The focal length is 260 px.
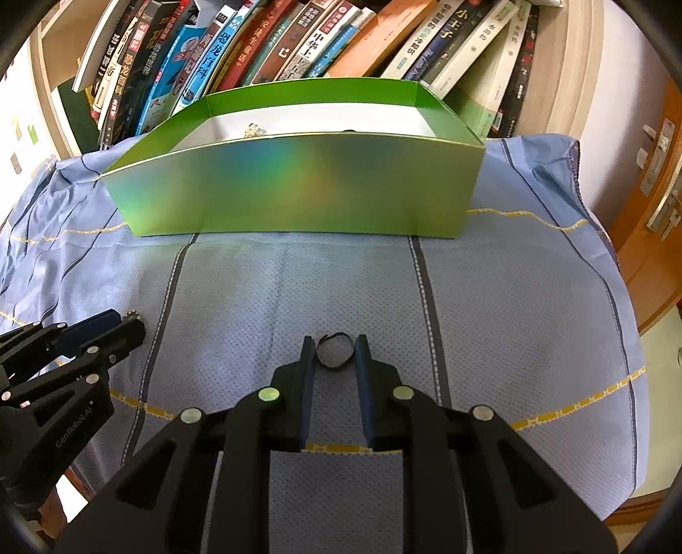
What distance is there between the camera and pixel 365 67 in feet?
0.776

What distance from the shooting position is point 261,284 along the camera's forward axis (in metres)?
0.156

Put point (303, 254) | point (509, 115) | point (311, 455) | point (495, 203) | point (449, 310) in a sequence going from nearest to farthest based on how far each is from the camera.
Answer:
point (311, 455) < point (449, 310) < point (303, 254) < point (495, 203) < point (509, 115)

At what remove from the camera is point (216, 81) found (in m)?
0.245

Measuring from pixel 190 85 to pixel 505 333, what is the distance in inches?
17.87

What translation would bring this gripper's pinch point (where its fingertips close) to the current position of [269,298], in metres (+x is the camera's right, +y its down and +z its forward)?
(-0.041, -0.024, 0.021)

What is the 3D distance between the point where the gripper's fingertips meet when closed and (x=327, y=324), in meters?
0.016

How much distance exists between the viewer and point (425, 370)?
121 millimetres

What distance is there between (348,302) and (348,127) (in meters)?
0.246

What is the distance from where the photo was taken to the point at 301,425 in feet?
0.227

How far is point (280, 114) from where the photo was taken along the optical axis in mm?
280

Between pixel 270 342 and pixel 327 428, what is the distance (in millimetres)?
54

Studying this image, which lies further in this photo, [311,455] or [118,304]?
[118,304]

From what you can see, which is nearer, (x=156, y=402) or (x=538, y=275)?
(x=156, y=402)

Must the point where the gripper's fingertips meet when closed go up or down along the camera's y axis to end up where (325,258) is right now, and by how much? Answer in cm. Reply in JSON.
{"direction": "up", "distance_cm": 4.9}

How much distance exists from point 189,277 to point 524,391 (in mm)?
220

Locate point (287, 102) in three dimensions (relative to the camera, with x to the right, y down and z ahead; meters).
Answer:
(-0.061, -0.217, 0.266)

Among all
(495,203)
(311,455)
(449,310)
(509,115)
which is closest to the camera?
(311,455)

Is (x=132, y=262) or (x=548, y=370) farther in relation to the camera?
(x=132, y=262)

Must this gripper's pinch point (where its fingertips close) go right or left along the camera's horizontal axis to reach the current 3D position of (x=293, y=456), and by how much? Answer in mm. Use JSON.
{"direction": "left", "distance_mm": 21}

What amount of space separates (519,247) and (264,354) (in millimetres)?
195

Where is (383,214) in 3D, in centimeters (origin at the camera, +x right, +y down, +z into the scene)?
(2.9, -4.0, 16.0)

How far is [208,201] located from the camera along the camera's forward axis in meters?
0.158

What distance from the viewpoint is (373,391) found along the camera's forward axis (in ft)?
0.270

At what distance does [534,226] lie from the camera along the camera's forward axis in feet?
0.598

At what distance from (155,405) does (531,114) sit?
467 mm

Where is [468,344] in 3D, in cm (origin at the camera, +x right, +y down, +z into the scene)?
(7.2, 3.7, 12.7)
